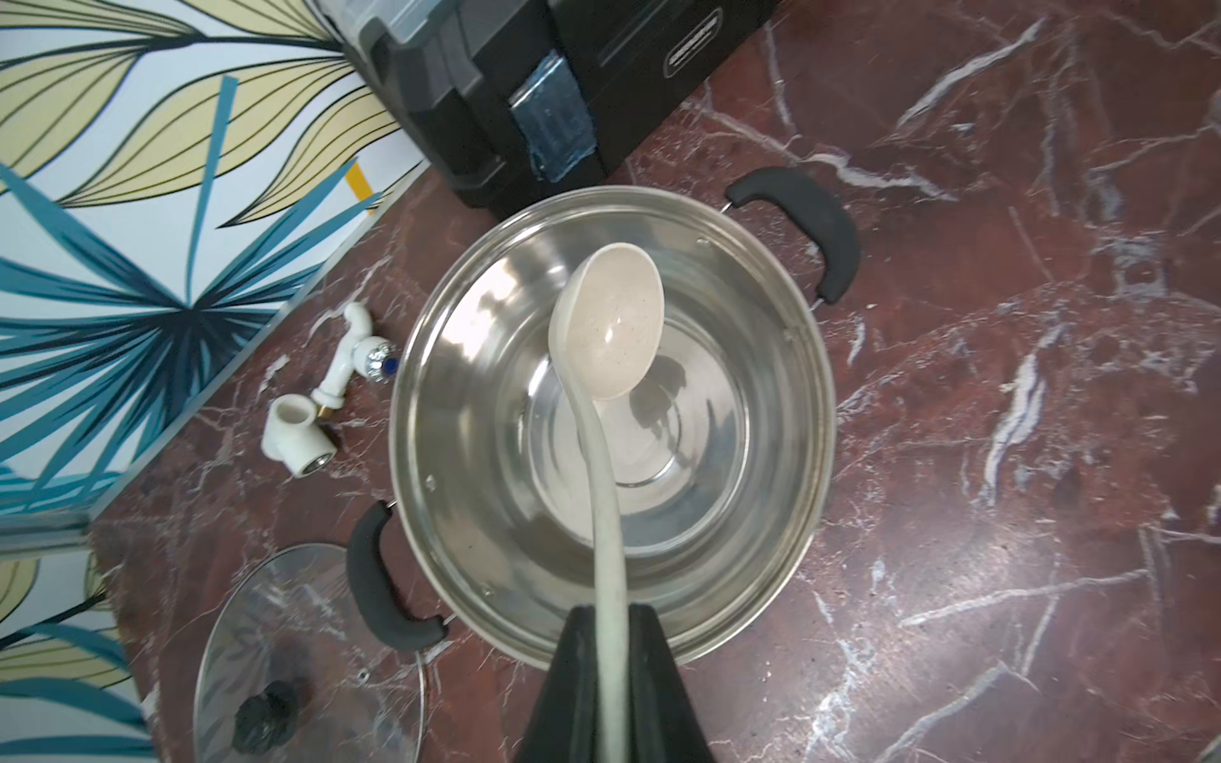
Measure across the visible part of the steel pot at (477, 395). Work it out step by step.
Real span: about 25.8 cm
Edge pixels: (389, 433), (835, 417)
Span in pixels = sqrt((835 - 389)^2 + (433 - 417)^2) = 446 px
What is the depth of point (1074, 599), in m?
0.270
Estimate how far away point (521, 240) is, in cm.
28.2
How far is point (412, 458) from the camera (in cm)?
27.3
